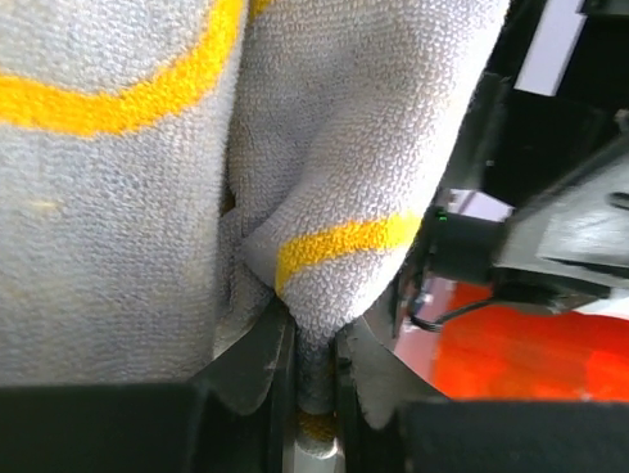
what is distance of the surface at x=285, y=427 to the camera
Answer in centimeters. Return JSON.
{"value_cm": 9}
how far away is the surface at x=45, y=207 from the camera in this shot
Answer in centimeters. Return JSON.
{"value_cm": 9}
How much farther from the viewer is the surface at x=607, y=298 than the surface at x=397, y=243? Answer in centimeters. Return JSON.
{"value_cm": 28}
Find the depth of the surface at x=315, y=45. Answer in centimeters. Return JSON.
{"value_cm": 12}
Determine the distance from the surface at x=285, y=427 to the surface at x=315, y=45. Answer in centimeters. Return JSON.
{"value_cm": 8}
